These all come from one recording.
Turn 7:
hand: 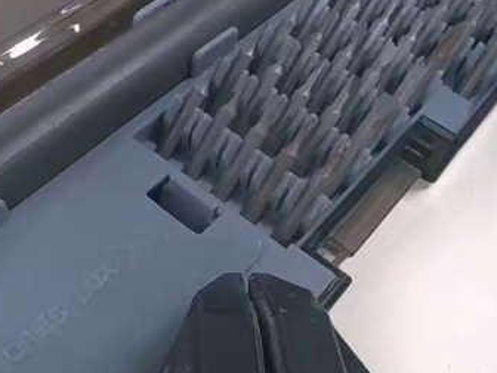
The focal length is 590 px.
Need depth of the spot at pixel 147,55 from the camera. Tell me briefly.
Close to 13.3 cm.
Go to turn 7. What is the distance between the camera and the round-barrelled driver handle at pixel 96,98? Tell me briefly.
Estimated at 12.3 cm.
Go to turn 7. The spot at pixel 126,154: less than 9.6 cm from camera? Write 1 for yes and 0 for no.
0
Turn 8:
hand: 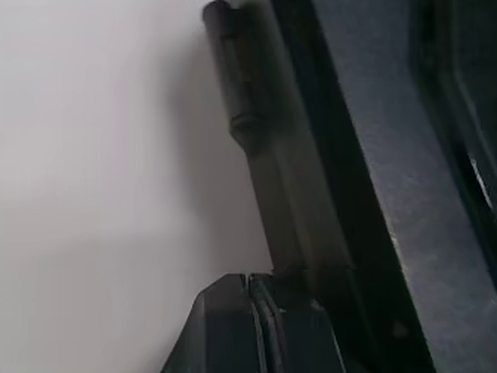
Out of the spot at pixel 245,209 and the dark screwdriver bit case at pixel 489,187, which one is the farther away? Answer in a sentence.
The farther one is the spot at pixel 245,209.
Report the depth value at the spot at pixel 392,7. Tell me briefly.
9.8 cm.
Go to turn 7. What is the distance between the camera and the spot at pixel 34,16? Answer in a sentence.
The spot at pixel 34,16 sits about 16.3 cm away.
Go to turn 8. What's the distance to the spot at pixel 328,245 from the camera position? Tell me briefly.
About 8.3 cm from the camera.
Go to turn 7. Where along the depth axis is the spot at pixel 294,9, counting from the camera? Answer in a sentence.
It's 16.1 cm away.
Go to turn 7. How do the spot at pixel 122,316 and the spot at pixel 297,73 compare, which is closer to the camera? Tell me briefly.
the spot at pixel 122,316
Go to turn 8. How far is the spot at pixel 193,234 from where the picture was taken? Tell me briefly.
Estimated at 10.6 cm.
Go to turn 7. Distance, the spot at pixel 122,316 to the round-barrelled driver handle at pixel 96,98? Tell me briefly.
Somewhere around 4.9 cm.
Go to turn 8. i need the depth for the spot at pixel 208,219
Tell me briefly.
Estimated at 10.9 cm.
